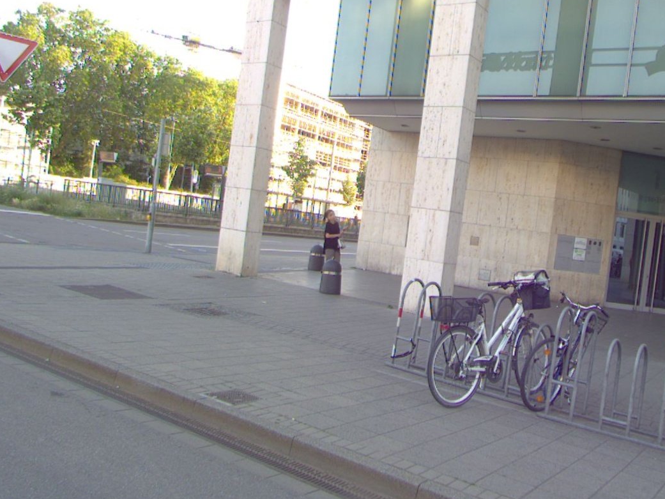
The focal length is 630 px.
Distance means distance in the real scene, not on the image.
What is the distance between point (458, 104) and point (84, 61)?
78.9 m

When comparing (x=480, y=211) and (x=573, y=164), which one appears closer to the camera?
(x=573, y=164)

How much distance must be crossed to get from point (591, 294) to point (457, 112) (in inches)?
307

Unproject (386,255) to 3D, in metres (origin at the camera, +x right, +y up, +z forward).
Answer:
(1.66, -0.18, 19.08)

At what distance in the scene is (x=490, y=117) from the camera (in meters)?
14.7

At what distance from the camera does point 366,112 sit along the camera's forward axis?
17048 mm

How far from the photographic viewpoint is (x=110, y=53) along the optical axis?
82215mm

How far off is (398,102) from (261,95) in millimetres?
3806

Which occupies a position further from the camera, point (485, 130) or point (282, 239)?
point (282, 239)

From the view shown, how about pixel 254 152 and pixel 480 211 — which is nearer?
pixel 254 152

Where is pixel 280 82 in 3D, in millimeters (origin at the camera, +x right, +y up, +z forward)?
(-1141, 3664, 14591)

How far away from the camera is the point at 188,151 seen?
130ft

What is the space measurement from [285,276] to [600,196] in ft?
27.9

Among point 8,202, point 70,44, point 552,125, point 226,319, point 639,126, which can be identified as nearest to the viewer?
point 226,319

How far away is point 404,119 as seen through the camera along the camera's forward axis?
16520 millimetres

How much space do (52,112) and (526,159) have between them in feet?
79.3

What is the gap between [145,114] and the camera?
80.9m

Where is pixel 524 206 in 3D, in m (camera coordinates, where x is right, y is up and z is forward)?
(5.22, 1.14, 16.59)

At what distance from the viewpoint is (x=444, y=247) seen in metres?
11.2

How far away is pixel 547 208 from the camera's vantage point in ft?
53.2

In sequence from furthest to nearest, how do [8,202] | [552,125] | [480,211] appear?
[8,202]
[480,211]
[552,125]

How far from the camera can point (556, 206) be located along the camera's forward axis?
16.1 metres

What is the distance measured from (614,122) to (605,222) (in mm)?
3957
